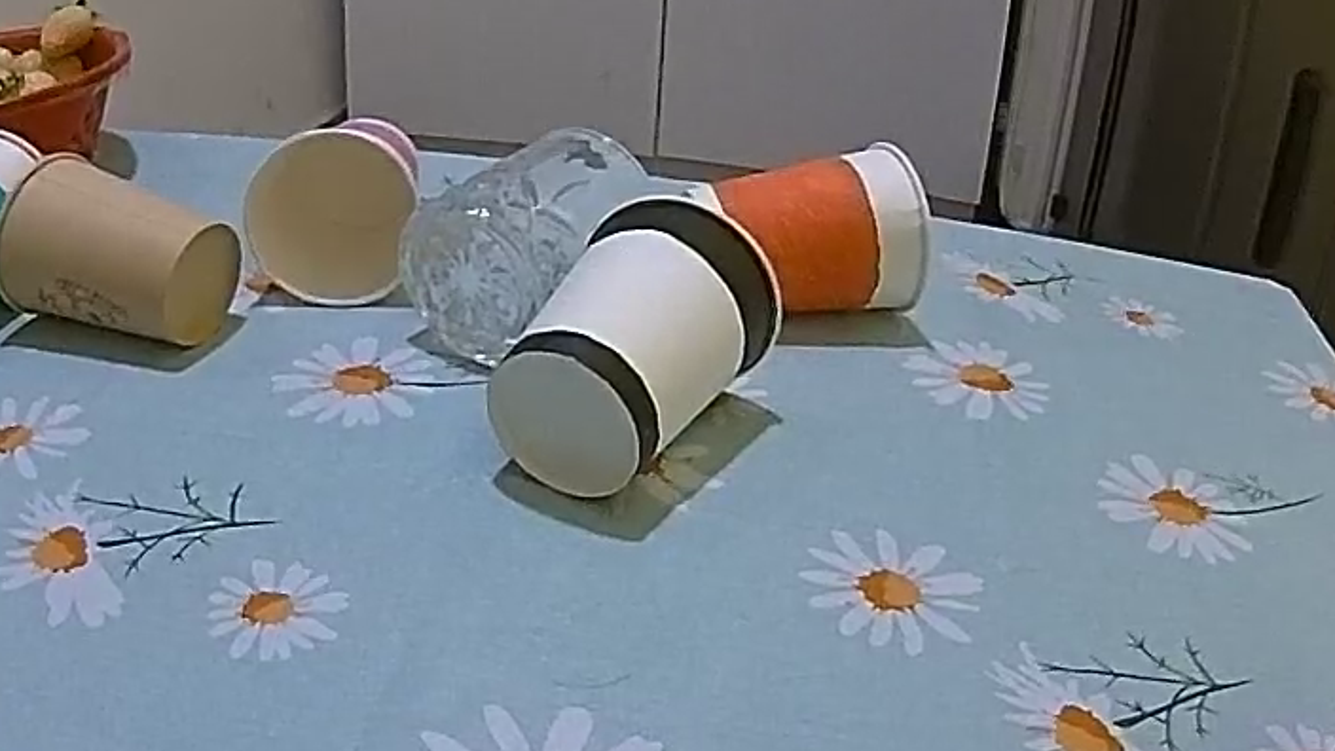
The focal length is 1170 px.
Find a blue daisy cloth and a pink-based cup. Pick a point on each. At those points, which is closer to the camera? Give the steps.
Blue daisy cloth: pixel (524, 598), depth ~ 33.1 cm
Pink-based cup: pixel (329, 213), depth ~ 46.5 cm
Comparison: 33.1 < 46.5
Closer to the camera: blue daisy cloth
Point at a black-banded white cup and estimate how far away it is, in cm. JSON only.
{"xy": [638, 336], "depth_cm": 34.8}
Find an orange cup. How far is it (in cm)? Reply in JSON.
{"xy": [818, 232], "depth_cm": 43.9}
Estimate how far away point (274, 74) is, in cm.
161.1
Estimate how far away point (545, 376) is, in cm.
34.7
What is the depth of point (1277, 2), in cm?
90.2
